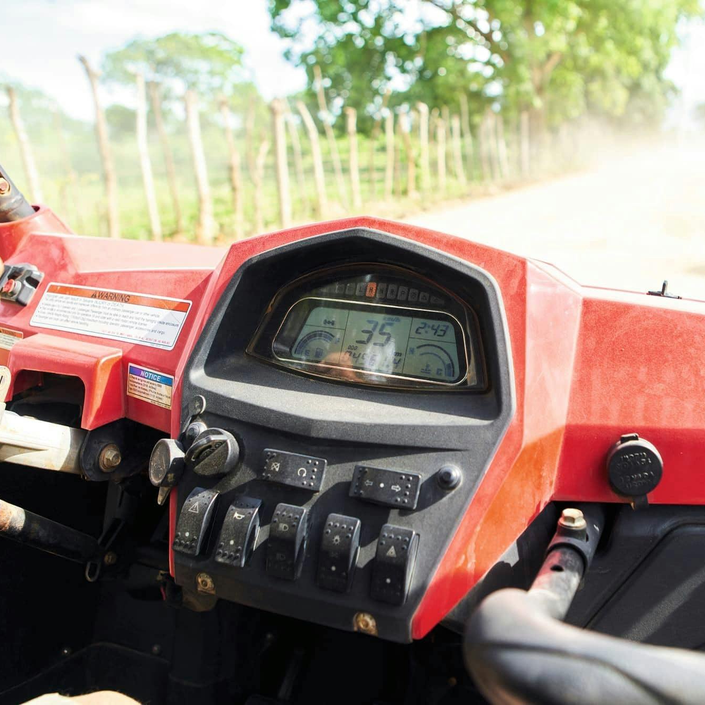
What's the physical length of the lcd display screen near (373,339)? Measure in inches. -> 5.7in
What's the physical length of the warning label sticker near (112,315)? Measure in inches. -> 5.0in
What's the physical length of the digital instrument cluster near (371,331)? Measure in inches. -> 6.7in
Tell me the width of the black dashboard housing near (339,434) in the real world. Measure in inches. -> 11.2in
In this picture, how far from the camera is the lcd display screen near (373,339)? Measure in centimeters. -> 76.3cm
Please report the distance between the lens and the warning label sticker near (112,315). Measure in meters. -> 0.865m
